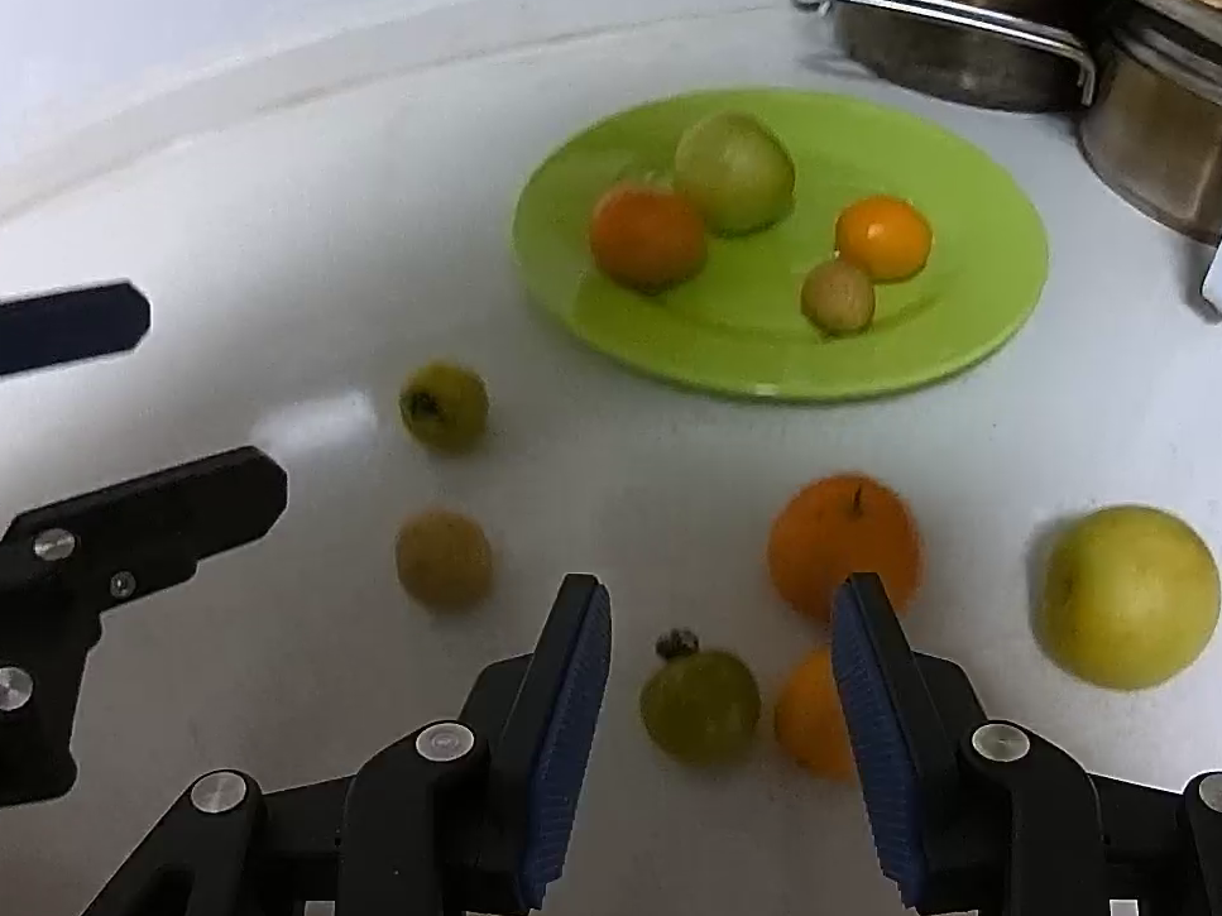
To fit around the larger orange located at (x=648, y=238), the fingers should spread 45 mm.
